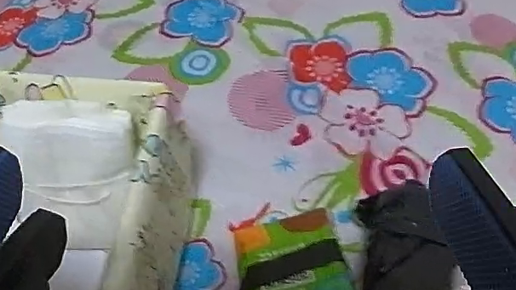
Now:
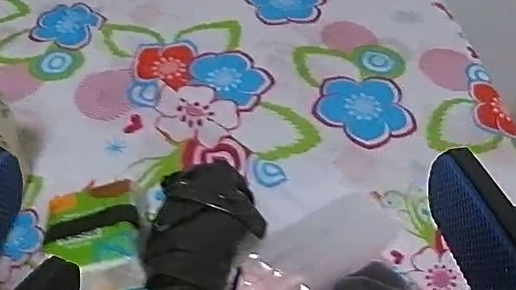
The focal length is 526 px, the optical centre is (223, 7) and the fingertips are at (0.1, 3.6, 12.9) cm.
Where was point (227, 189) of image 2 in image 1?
[432, 215]
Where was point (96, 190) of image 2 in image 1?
[288, 221]
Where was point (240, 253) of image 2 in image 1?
[453, 285]
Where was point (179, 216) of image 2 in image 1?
[398, 254]
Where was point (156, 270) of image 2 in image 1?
out of view
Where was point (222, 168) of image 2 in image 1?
[416, 189]
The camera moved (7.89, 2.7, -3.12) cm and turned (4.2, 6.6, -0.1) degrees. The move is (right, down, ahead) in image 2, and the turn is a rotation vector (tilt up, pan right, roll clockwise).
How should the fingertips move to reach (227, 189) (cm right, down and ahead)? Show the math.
Match in image 1: (432, 215)
Lens distortion: too large to triangulate
Depth ≈ 27.9 cm
Right of the camera ≈ 0.2 cm
Down from the camera ≈ 10.1 cm
From the fingertips = (right, down, depth) − fingertips = (0.2, 10.1, 27.9) − (0.1, 3.6, 12.9) = (0.1, 6.5, 15.0) cm
Between the fingers? no
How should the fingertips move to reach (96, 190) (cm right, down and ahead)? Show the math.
Match in image 1: (288, 221)
Lens distortion: too large to triangulate
Depth ≈ 28.7 cm
Right of the camera ≈ -7.4 cm
Down from the camera ≈ 10.7 cm
From the fingertips = (right, down, depth) − fingertips = (-7.4, 10.7, 28.7) − (0.1, 3.6, 12.9) = (-7.5, 7.1, 15.8) cm
Between the fingers? no
